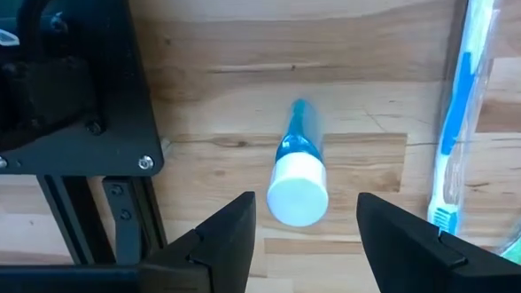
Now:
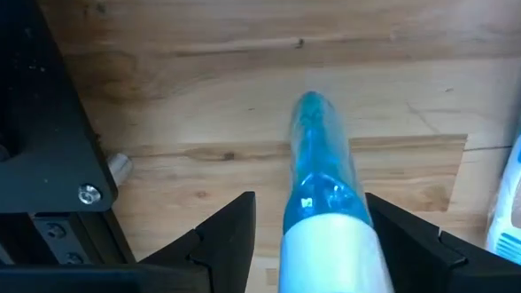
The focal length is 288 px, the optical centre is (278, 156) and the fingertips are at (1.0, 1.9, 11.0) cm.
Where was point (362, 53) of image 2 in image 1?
[335, 75]
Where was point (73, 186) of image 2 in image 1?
[136, 156]
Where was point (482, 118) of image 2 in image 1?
[416, 121]
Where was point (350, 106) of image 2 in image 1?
[326, 111]
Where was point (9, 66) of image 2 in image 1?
[112, 73]
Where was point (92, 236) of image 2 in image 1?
[139, 198]
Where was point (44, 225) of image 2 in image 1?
[110, 185]
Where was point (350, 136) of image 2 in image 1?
[325, 132]
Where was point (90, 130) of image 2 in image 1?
[153, 118]
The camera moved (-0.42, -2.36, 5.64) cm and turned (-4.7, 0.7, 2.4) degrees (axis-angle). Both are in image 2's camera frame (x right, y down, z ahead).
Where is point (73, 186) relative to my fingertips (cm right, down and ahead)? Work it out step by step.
Match in image 1: (136, 156)
Lens distortion: small
Without the rotation = (136, 156) rotated by (4.7, -0.7, -2.4) degrees = (131, 138)
Disparity in x = 131 - 73 = 58 px
Pixels from centre = 131 - 278 = -147 px
Depth = (focal length * move right - pixels from centre * move ahead) / disparity = (288 * (-0.42) - (-147) * 5.64) / 58 = (-120.96 - (-829.08)) / 58 = 708.12 / 58 = 12.2 cm
Right of the camera = (x - centre x) * depth / focal length = (73 - 278) * 12.2 / 288 = -8.7 cm
Down from the camera = (y - centre y) * depth / focal length = (186 - 156) * 12.2 / 288 = 1.3 cm
Offset = (right, down, depth) - fingertips = (-8.7, 1.3, 12.2) - (1.0, 1.9, 11.0) = (-9.7, -0.6, 1.2) cm
Between the fingers? no
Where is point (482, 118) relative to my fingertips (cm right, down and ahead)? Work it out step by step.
Match in image 1: (416, 121)
Lens distortion: small
Without the rotation = (416, 121) rotated by (4.7, -0.7, -2.4) degrees = (412, 91)
Disparity in x = 412 - 482 = -70 px
Pixels from centre = 412 - 278 = 134 px
Depth = (focal length * move right - pixels from centre * move ahead) / disparity = (288 * (-0.42) - 134 * 5.64) / (-70) = (-120.96 - 755.76) / (-70) = -876.72 / (-70) = 12.5 cm
Right of the camera ≈ 9.0 cm
Down from the camera ≈ -1.7 cm
Offset = (right, down, depth) - fingertips = (9.0, -1.7, 12.5) - (1.0, 1.9, 11.0) = (8.0, -3.6, 1.5) cm
Between the fingers? no
